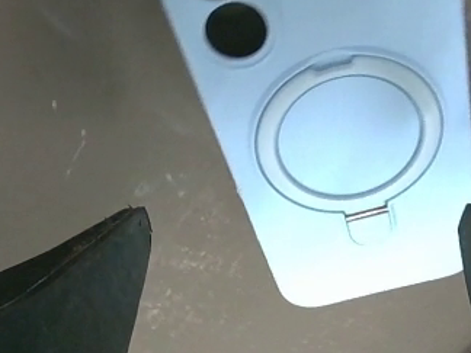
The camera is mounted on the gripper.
pointing line of jaws within 30 mm of the light blue case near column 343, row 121
Return a boolean.
true
I need the approach-axis distance from the fingertips to the light blue case.
35 mm
